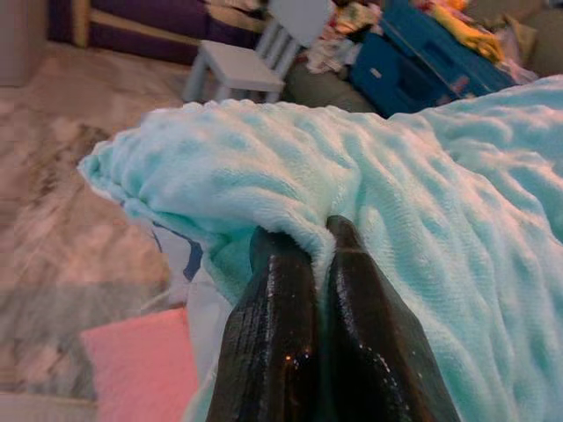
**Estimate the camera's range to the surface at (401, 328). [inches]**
2.5

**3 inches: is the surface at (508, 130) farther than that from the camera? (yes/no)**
Yes.

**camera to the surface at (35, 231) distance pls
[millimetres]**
925

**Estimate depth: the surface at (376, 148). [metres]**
0.138

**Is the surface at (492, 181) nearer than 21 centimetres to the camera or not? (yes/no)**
Yes.

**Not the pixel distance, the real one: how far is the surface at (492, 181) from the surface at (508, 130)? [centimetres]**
3.9

